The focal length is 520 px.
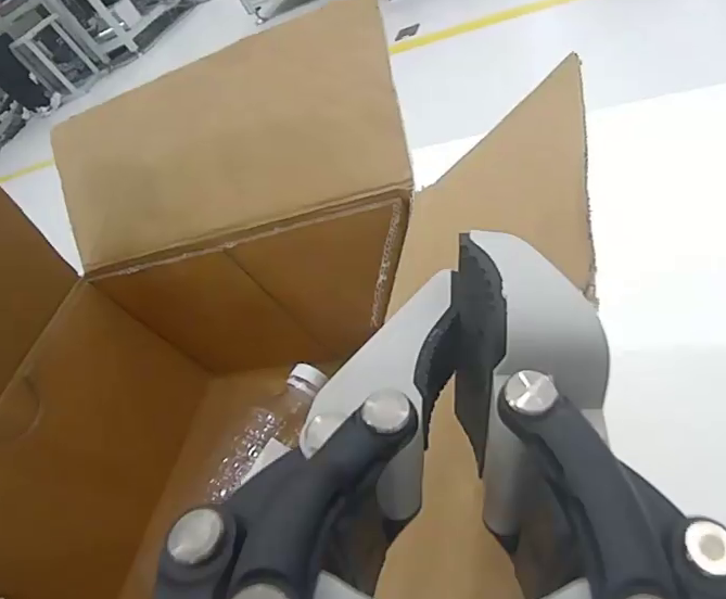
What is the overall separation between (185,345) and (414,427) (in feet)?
1.538

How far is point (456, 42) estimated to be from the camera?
79.35 inches

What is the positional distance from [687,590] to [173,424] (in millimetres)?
508

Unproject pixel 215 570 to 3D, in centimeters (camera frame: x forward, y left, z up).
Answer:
(6.9, 1.8, -3.4)

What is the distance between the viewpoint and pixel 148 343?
50.1 cm

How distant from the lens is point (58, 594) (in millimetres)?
411

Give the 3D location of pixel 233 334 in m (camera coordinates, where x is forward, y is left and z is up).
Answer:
(0.481, 0.114, -0.033)

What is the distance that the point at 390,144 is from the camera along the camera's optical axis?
30.4 cm

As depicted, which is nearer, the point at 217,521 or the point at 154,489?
the point at 217,521

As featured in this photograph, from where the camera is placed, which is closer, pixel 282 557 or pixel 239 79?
pixel 282 557

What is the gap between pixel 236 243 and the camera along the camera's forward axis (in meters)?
0.381

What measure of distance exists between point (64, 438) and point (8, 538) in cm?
7.2

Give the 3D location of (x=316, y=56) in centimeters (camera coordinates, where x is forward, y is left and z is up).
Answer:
(30.9, 3.0, 14.1)

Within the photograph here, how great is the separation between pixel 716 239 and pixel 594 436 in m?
0.345

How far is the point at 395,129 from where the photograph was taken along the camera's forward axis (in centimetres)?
30.1

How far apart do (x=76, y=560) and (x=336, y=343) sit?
244mm

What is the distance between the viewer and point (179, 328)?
49.2cm

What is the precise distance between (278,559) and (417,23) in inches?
102.67

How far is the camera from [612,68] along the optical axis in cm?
141.4

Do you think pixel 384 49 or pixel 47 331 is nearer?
pixel 384 49

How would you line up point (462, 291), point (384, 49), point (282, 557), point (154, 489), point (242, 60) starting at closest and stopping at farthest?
point (282, 557) < point (462, 291) < point (384, 49) < point (242, 60) < point (154, 489)

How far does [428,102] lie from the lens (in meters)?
1.863

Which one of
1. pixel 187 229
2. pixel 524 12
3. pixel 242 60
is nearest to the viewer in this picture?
pixel 242 60
